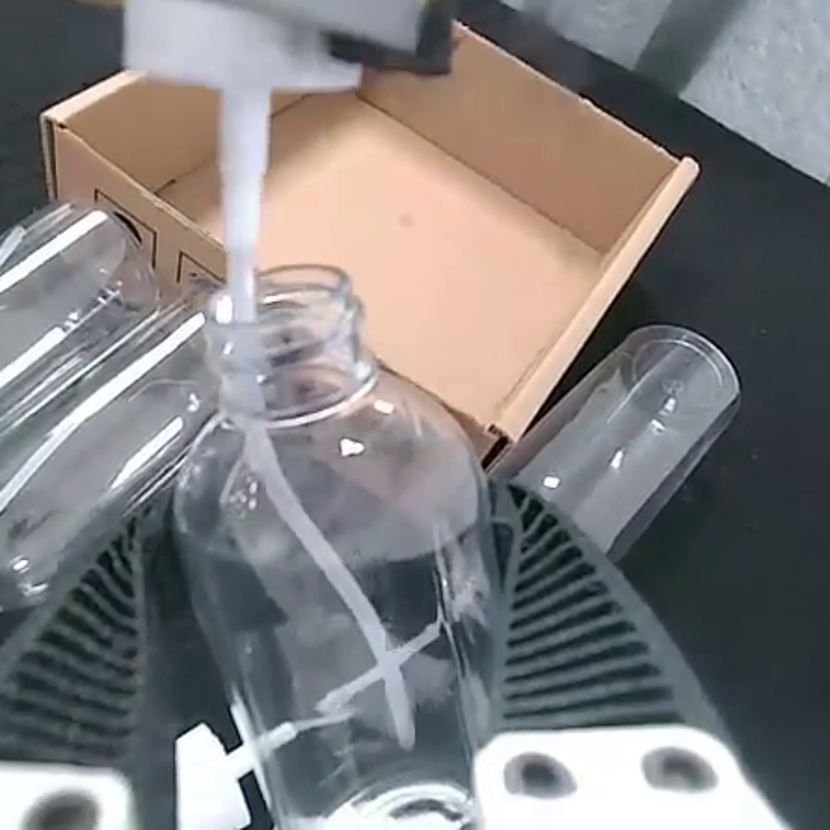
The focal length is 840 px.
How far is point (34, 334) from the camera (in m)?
0.208
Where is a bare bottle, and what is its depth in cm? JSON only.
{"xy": [628, 423], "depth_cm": 24.2}
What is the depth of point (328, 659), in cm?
10.8
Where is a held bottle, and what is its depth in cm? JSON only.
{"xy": [330, 495], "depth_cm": 10.0}
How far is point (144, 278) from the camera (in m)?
0.232
